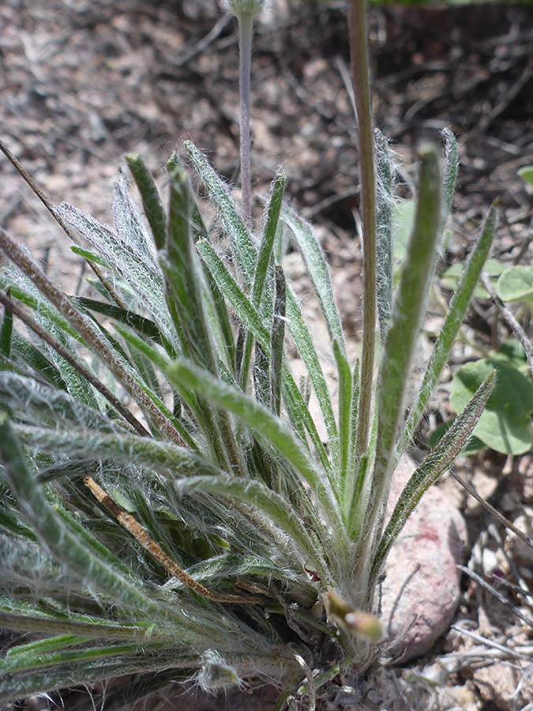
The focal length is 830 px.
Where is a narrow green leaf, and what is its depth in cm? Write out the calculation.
Position in the image: (403, 332)
Edges: (365, 543), (434, 148)
Apparent span = sqrt((434 - 365)**2 + (543 - 148)**2) = 401 px
Physical span ~ 5.6 cm
Depth = focal length * physical span / apparent span = 830 * 5.6 / 401 = 11.6 cm
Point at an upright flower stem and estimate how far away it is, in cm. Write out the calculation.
Position in the image: (245, 108)
Edges: (245, 15), (248, 225)
Apparent span = sqrt((248 - 245)**2 + (225 - 15)**2) = 210 px
Physical span ~ 4.2 cm
Depth = focal length * physical span / apparent span = 830 * 4.2 / 210 = 16.6 cm
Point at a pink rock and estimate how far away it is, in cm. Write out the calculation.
Position in the image: (422, 571)
Edges: (413, 464), (413, 658)
Apparent span = 658 - 464 = 194 px
Physical span ~ 4.4 cm
Depth = focal length * physical span / apparent span = 830 * 4.4 / 194 = 18.8 cm
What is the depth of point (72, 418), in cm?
13.0
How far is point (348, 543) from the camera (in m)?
0.155
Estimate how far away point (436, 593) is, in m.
0.188
